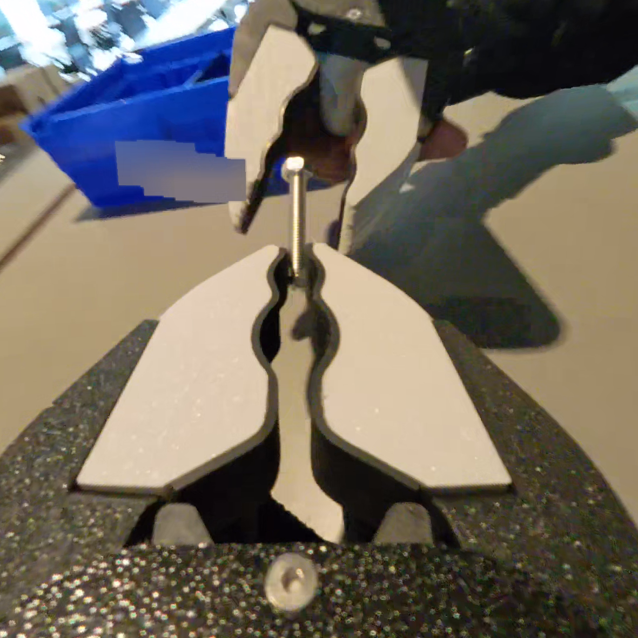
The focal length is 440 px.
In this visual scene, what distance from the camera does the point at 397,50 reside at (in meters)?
0.18

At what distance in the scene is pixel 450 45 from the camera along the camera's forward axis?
0.18m

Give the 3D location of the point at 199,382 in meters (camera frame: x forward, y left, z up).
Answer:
(0.081, 0.023, -0.011)

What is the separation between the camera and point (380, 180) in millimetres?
168

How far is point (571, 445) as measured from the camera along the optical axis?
75 millimetres

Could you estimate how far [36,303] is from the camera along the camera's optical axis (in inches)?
14.34

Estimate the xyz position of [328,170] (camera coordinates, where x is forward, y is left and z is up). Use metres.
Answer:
(0.247, -0.005, 0.088)

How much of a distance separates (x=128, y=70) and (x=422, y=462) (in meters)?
0.63

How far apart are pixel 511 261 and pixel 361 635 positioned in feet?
0.86

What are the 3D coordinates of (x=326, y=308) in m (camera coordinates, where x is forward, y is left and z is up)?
(0.102, -0.001, 0.003)

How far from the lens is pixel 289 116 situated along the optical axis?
0.594 ft

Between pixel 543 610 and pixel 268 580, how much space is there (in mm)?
31

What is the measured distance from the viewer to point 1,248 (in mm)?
457

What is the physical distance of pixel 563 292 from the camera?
249 mm

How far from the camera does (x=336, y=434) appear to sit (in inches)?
2.91

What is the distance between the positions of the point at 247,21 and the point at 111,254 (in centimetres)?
27.7

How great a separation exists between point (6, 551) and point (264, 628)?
3.5 centimetres

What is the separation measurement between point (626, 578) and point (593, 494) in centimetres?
1.1
